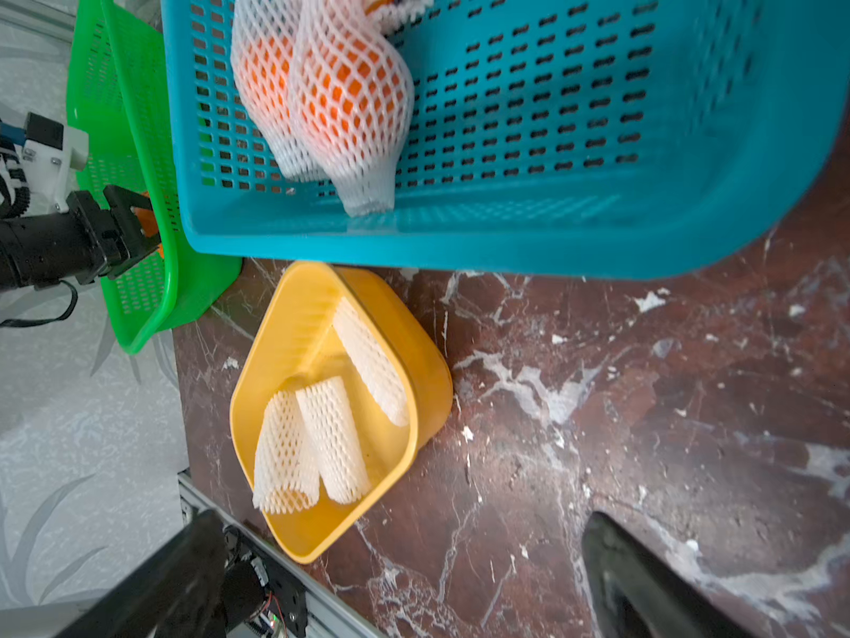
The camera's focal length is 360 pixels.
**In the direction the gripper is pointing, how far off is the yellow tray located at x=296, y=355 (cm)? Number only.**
24.3

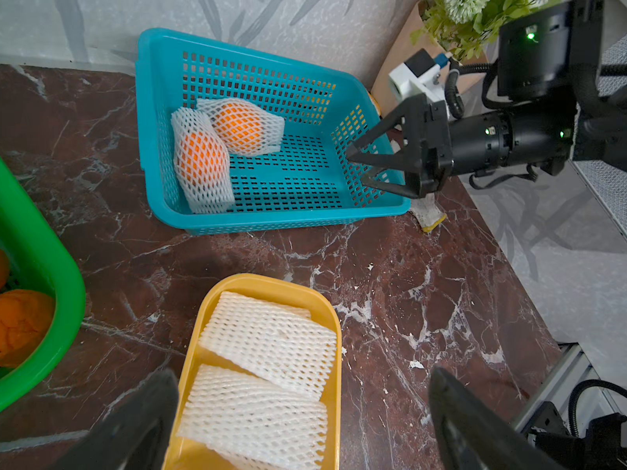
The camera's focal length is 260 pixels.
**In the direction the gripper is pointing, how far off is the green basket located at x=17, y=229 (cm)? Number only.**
12.5

